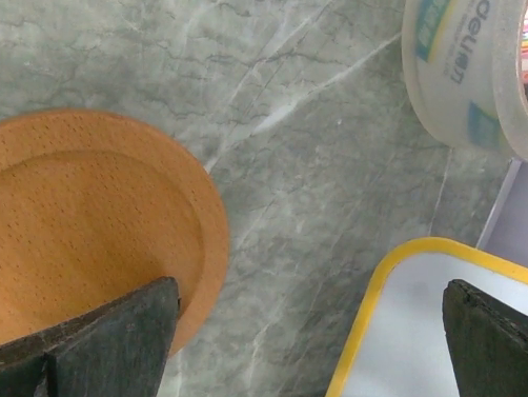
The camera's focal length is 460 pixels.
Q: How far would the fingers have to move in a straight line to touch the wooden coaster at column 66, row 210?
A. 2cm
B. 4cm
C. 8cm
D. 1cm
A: C. 8cm
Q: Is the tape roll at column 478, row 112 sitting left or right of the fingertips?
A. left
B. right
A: B. right
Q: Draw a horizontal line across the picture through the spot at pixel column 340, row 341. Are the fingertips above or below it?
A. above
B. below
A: A. above
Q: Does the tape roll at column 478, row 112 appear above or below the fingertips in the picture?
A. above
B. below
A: A. above
